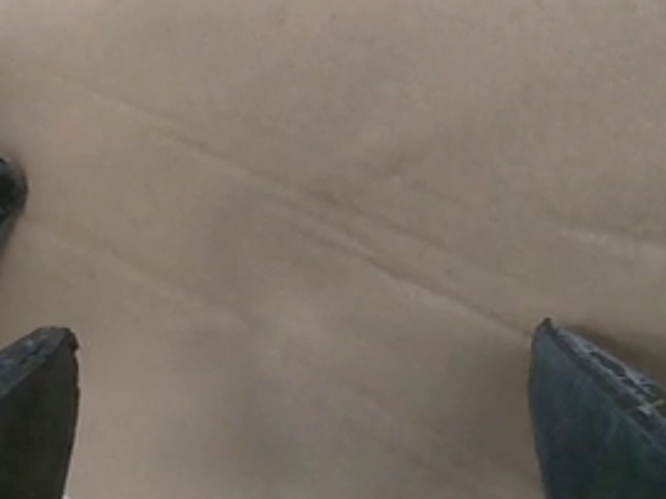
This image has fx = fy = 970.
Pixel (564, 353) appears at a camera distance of 5 in.
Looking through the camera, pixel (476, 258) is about 6 in away.
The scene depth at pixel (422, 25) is 6 in.
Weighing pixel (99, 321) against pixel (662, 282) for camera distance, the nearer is pixel (662, 282).
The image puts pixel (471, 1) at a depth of 6 in.
